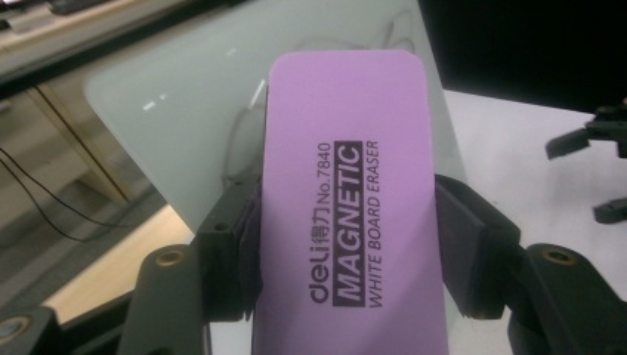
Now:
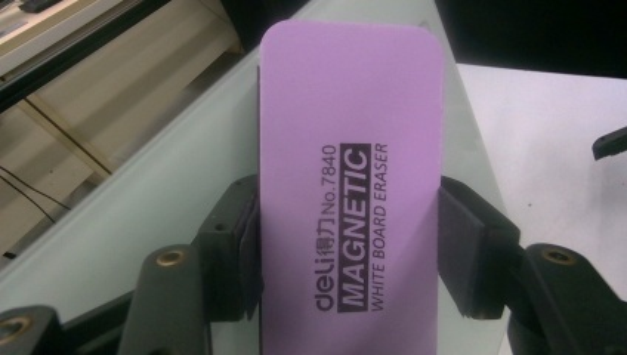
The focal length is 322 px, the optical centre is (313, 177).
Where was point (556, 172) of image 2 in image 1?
[520, 176]
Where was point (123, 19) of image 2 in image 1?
[145, 27]
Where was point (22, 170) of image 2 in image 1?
[22, 157]
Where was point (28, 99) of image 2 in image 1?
[41, 91]
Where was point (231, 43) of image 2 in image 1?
hidden
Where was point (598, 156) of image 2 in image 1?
[551, 155]
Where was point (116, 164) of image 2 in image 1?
[112, 168]
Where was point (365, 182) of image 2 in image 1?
moved
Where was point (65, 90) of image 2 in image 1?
[77, 88]
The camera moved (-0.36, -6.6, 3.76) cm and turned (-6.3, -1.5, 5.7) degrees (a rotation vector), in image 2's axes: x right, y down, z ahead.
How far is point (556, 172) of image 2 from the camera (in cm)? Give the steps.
Same point in image 1: (520, 176)
Lens distortion: small
With the camera's turn undone = (520, 176) rotated by (6.3, 1.5, -5.7) degrees = (531, 119)
Shift in y = 119 - 172 = -53 px
Pixels from centre = 119 - 177 = -58 px
Depth = (focal length · move down - pixels from centre · move ahead) / shift = (322 · (-6.6) - (-58) · 3.76) / (-53) = (-2125.2 - (-218.08)) / (-53) = -1907.12 / (-53) = 36.0 cm
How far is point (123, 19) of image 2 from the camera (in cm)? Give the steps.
Same point in image 1: (145, 27)
Lens distortion: small
With the camera's turn undone = (145, 27) rotated by (6.3, 1.5, -5.7) degrees = (130, 2)
Shift in y = 2 - 19 = -17 px
Pixels from centre = 2 - 177 = -175 px
Depth = (focal length · move down - pixels from centre · move ahead) / shift = (322 · (-6.6) - (-175) · 3.76) / (-17) = (-2125.2 - (-658)) / (-17) = -1467.2 / (-17) = 86.3 cm
